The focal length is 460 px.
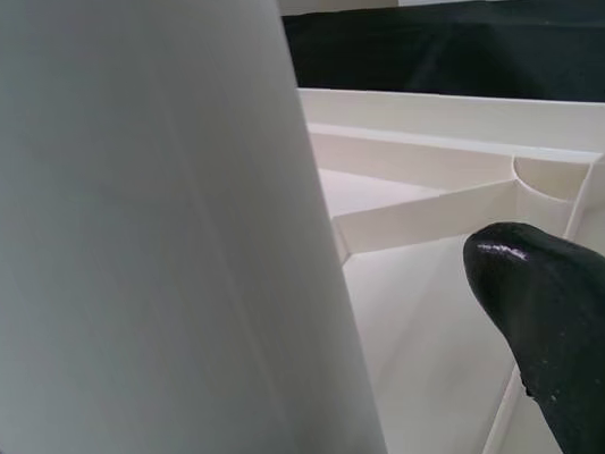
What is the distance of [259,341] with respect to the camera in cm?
6.2

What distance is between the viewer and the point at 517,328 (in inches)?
3.17

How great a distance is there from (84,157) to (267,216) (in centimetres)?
2.5

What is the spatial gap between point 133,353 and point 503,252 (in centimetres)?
6.6

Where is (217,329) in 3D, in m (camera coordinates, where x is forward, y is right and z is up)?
(0.059, -0.011, -0.013)

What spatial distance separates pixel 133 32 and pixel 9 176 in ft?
0.066

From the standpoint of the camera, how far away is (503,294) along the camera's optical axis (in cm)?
8.4

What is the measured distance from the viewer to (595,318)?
6.5 cm

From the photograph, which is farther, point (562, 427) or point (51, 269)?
point (562, 427)

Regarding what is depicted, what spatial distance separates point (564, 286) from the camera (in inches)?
2.81

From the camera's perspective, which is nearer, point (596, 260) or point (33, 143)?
point (33, 143)

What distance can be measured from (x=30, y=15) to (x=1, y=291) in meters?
0.029

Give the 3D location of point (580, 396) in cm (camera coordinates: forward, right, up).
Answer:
(6.7, 4.0, -2.4)

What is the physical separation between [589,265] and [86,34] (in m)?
0.077

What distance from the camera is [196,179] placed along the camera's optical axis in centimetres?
5.6

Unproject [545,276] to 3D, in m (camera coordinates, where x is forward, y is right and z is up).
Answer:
(0.075, 0.039, -0.008)

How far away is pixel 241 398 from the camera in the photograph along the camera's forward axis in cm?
6.2

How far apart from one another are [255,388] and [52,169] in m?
0.038

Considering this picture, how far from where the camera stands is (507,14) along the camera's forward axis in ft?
1.511

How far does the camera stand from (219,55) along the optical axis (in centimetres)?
5.7
